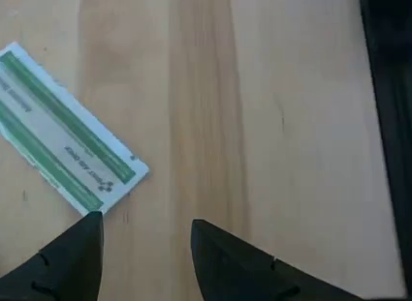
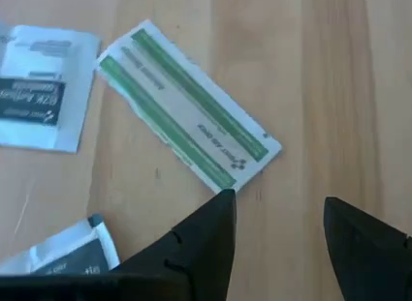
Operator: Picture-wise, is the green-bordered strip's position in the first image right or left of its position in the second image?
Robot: left
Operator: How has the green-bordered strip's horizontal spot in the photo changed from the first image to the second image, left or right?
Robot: right
